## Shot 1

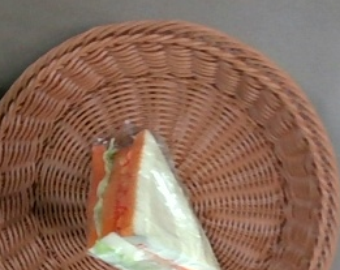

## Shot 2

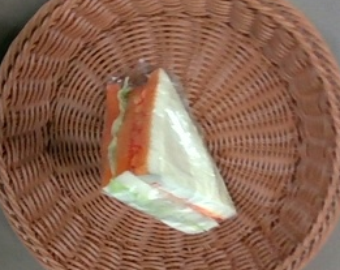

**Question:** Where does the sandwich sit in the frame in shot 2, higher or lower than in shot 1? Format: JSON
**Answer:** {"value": "higher"}

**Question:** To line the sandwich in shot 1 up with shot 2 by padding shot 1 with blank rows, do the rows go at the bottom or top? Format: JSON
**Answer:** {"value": "bottom"}

